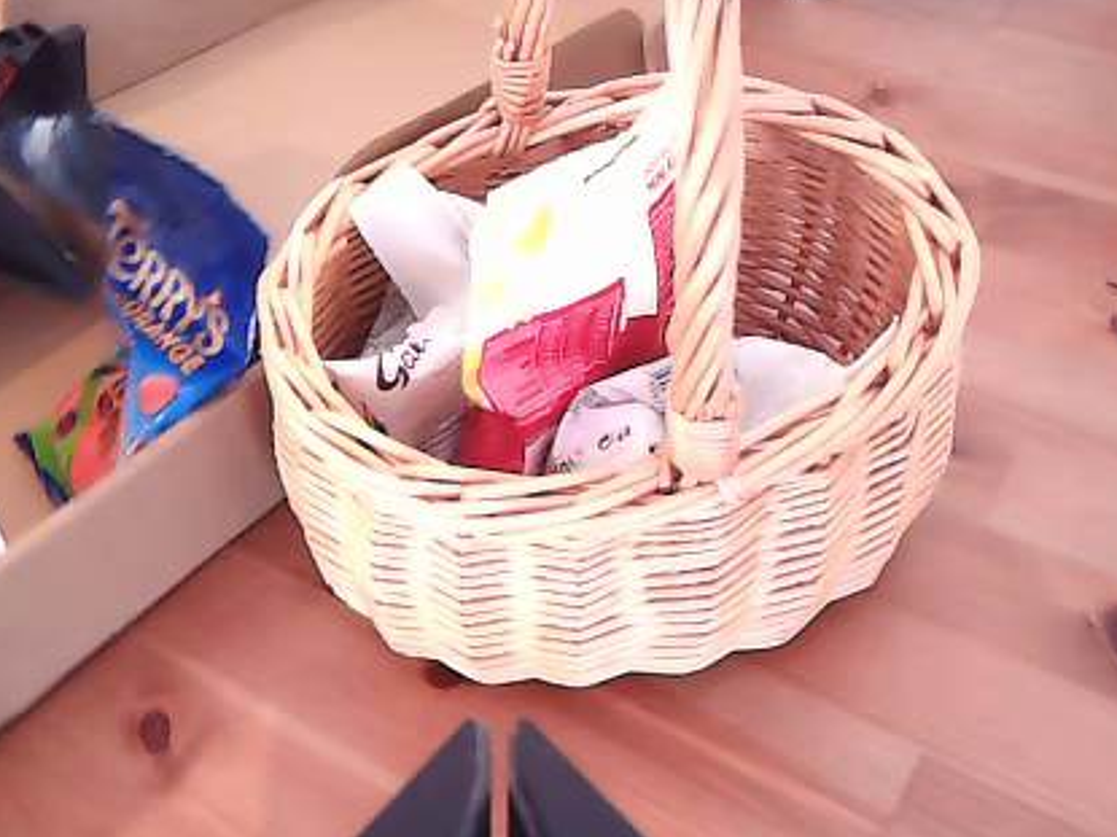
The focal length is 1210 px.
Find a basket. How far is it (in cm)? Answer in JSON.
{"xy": [685, 558], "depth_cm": 32.9}
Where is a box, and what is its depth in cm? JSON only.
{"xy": [283, 14], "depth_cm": 60.1}
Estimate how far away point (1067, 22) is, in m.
0.612
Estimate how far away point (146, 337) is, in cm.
46.2
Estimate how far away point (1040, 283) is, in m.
0.507
